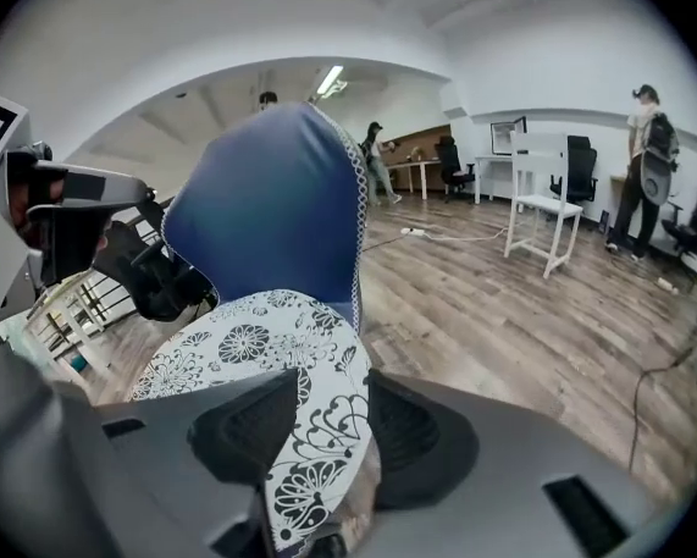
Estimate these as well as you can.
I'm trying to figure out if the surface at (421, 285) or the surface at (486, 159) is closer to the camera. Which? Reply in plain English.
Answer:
Of the surface at (421, 285) and the surface at (486, 159), the shallower in depth is the surface at (421, 285).
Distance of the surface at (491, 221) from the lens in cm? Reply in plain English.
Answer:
Looking through the camera, the surface at (491, 221) is about 174.3 centimetres away.
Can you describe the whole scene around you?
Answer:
I'm in a bright room with white walls and a wood-look floor, where there are desks, black office chairs and a tall white chair. Right in front of me is a dark blue item with a stitched edge, next to a white piece with a black floral pattern. A few people are farther back in the room.
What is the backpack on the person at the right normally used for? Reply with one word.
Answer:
Carrying
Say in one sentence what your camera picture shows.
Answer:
It shows a fisheye view of a blue item and a floral-patterned piece close to my gripper, with an office-like room and some people behind them.
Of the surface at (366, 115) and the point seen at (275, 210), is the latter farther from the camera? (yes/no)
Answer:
no
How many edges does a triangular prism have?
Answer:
A triangular prism has nine edges.
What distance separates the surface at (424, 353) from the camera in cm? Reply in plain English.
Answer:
In this image, the depth of the surface at (424, 353) is roughly 68.5 centimetres.
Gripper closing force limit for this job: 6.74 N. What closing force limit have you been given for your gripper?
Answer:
6.74 N
